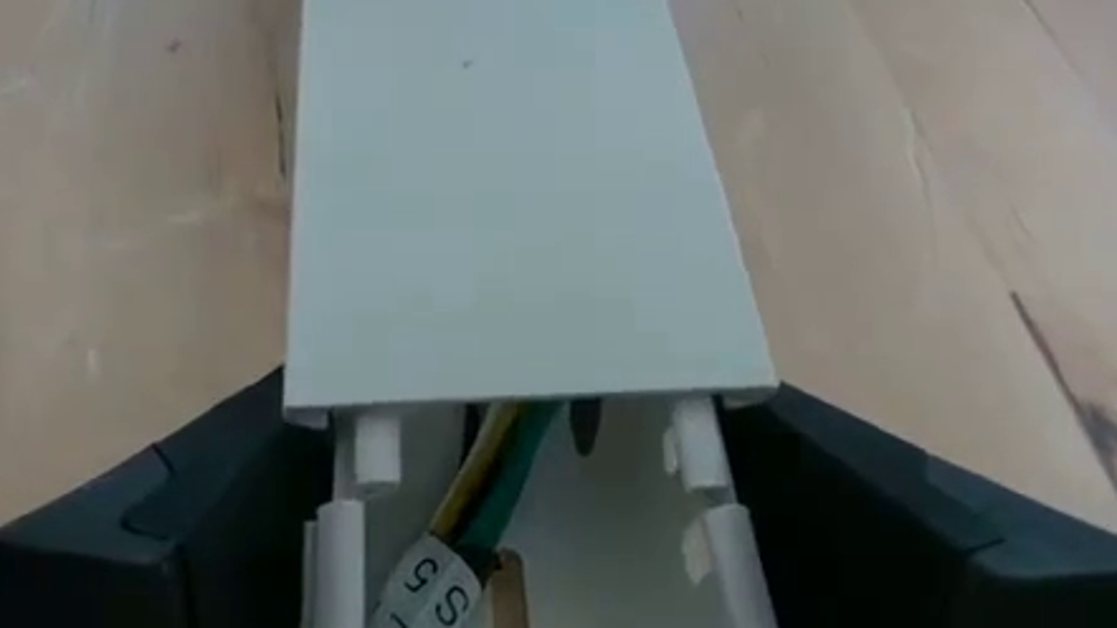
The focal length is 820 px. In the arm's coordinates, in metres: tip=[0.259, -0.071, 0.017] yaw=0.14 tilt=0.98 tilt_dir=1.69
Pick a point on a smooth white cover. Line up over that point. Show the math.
Smooth white cover: pixel (495, 115)
Spot straight below the gripper: (515, 390)
Error right in the image ≈ -0.004 m
Error up in the image ≈ 0.022 m
Image right, in the arm's axes = (cos(yaw), sin(yaw)) = (cos(0.14), sin(0.14)) = (0.990, 0.140)
Image up, in the arm's axes = (-sin(yaw), cos(yaw)) = (-0.140, 0.990)
Move = error right × image right + error up × image up = -0.004 × (0.990, 0.140) + 0.022 × (-0.140, 0.990) = (-0.007, 0.021) m
Goal = tip + move = (0.259, -0.071) + (-0.007, 0.021) = (0.252, -0.050) m
Length of the move = √((-0.007)² + 0.021²) = 0.022 m
Lined up before the move (within 0.02 m)? 0.022 ≥ 0.02, so no
